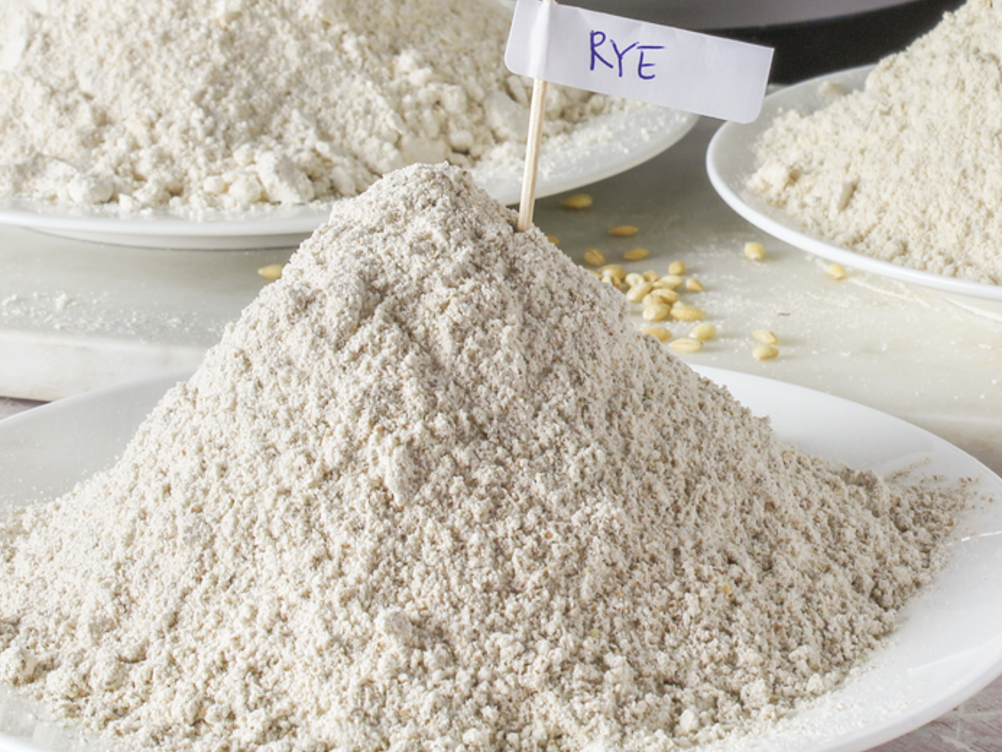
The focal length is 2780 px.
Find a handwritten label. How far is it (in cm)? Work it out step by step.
Position in the image: (639, 61)
Edge pixels: (509, 35), (767, 86)
Size in pixels = √((767 - 509)² + (86 - 35)²) = 263 px
Physical size ≈ 5.0 cm
Depth = focal length × physical size / size in pixels = 2780 × 5.0 / 263 = 52.9 cm
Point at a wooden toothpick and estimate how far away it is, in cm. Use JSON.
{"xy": [535, 129], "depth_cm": 52.4}
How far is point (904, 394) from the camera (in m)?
0.60
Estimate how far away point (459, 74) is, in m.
0.69
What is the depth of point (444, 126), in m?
0.68
